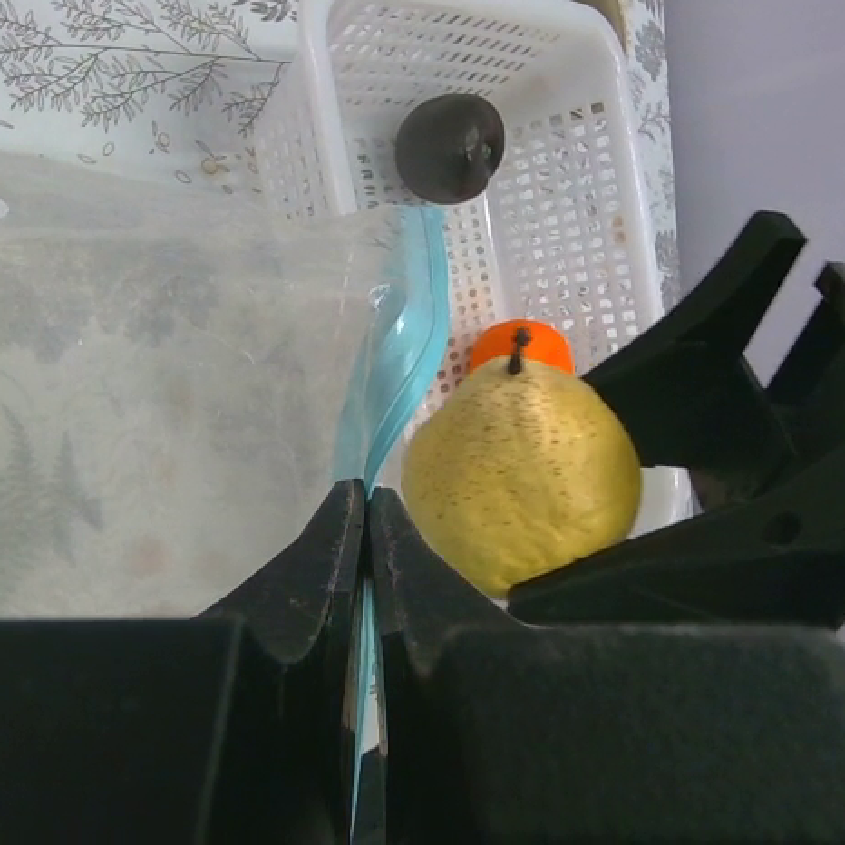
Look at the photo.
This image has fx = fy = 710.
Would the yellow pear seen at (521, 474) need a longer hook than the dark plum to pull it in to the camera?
no
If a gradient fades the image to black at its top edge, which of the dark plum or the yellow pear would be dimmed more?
the dark plum
